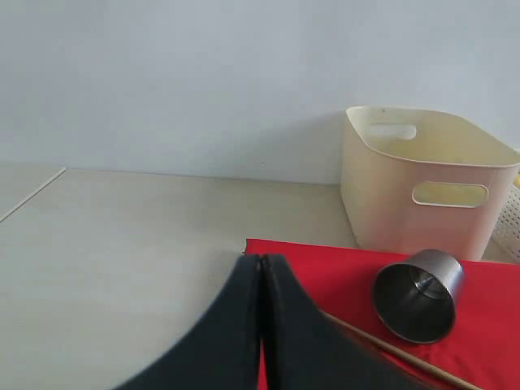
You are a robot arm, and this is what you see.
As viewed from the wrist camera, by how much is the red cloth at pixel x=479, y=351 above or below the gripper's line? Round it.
A correction of 0.19 metres down.
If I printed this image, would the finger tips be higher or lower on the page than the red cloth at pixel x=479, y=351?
In the image, the finger tips appear higher than the red cloth at pixel x=479, y=351.
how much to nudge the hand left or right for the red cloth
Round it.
It's 0.19 metres right.
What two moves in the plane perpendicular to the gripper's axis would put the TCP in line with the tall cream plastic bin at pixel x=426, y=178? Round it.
Shift 0.18 metres right and 0.08 metres down.
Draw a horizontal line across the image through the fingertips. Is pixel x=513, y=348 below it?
Yes.
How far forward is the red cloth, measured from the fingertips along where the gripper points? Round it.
About 0.18 metres.
